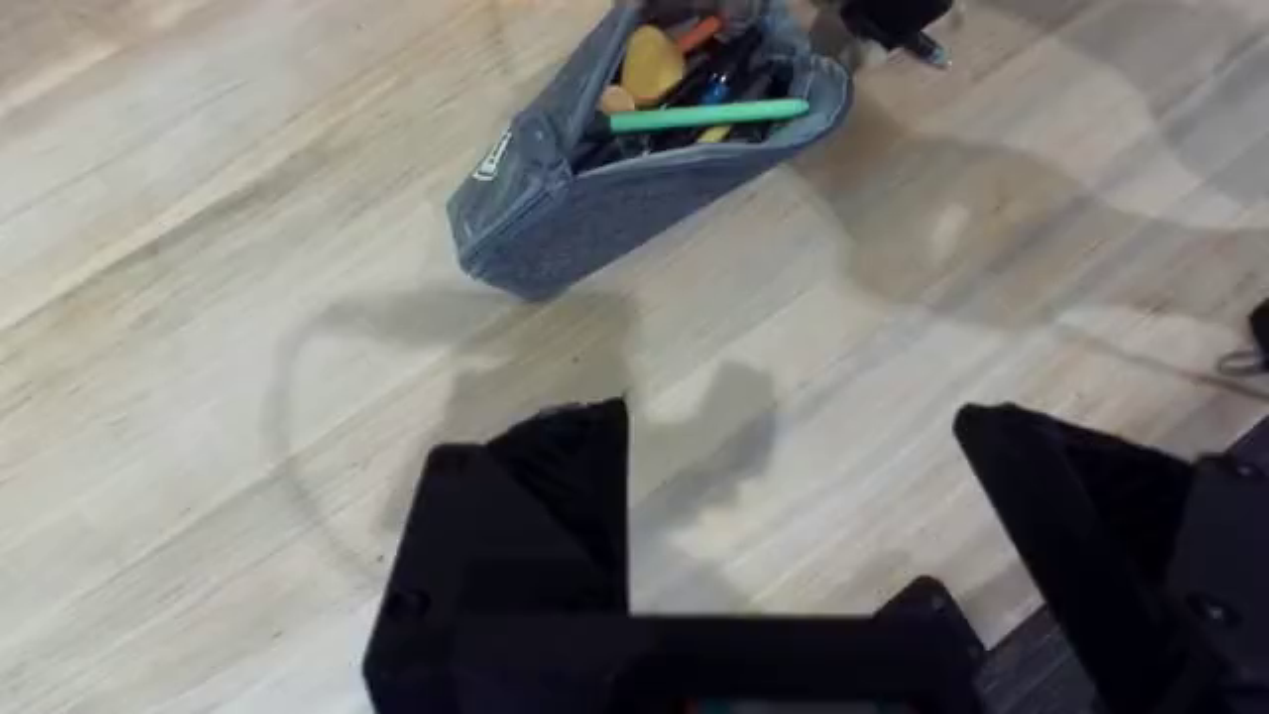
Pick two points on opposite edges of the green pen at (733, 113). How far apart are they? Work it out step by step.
Actual size: about 11.1 cm
Edges: (609, 124), (808, 107)
Size in the image = sqrt((808 - 609)^2 + (124 - 107)^2) = 200 px
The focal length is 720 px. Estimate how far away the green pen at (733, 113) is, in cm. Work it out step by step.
Depth = focal length * actual size / size in the image = 720 * 11.1 / 200 = 40.0 cm
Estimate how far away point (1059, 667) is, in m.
0.470
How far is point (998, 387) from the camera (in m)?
0.476
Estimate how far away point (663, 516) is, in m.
0.438
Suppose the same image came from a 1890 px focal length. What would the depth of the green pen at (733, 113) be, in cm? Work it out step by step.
Depth = focal length * actual size / size in the image = 1890 * 11.1 / 200 = 104.9 cm
